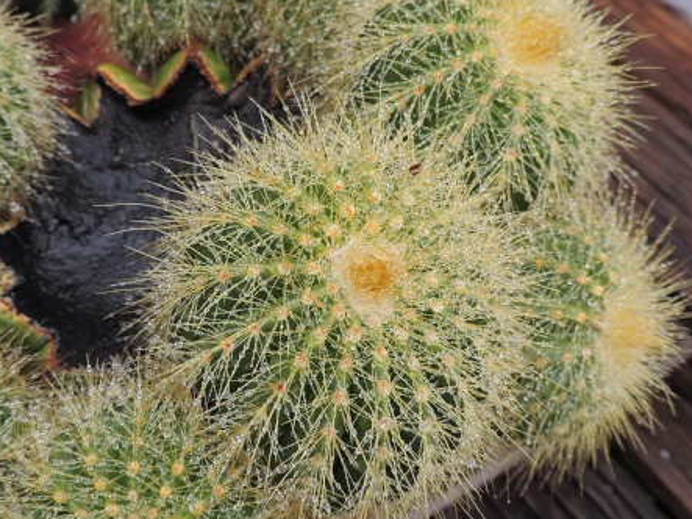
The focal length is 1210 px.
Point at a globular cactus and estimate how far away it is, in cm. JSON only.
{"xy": [342, 316], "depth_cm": 35.0}
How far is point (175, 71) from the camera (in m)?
0.462
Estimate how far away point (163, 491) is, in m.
0.363
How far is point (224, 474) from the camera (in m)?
0.375
